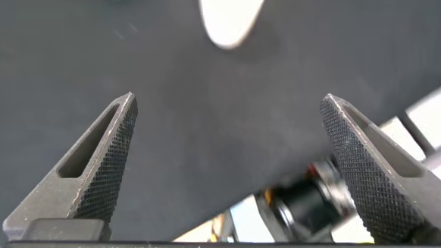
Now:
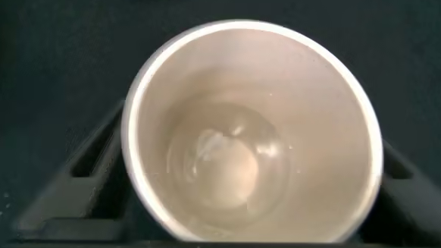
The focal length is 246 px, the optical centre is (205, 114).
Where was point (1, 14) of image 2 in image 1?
out of view
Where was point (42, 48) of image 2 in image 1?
out of view
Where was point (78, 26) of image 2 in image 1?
out of view
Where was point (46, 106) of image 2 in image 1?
out of view
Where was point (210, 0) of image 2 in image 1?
out of view
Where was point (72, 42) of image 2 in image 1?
out of view
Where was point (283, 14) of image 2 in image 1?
out of view
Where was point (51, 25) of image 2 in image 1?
out of view
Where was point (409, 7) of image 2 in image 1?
out of view
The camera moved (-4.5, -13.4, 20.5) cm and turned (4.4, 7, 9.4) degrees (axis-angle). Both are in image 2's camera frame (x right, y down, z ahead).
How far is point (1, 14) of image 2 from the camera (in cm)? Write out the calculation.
Same point in image 1: out of view, so can't triangulate
Depth by eye: about 20.2 cm
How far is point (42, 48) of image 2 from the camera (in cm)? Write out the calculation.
Same point in image 1: out of view, so can't triangulate
Depth by eye: about 19.3 cm
